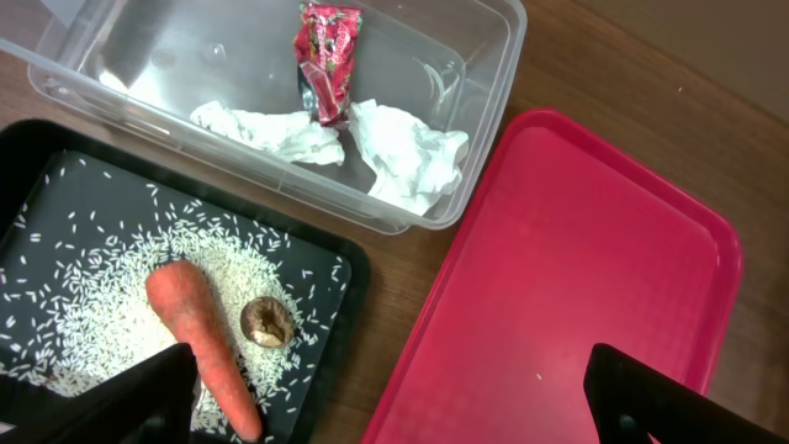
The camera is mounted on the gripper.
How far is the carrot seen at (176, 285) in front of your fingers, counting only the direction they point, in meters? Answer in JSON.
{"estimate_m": 0.158}

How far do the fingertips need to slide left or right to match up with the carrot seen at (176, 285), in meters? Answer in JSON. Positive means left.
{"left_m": 0.152}

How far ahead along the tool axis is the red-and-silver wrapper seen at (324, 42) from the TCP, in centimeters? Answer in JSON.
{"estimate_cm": 30.7}

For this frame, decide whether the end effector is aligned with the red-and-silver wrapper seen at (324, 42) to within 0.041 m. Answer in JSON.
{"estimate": false}

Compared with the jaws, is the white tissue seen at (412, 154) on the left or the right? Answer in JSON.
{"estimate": "right"}

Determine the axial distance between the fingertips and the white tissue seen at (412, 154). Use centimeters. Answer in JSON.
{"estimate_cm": 23.1}

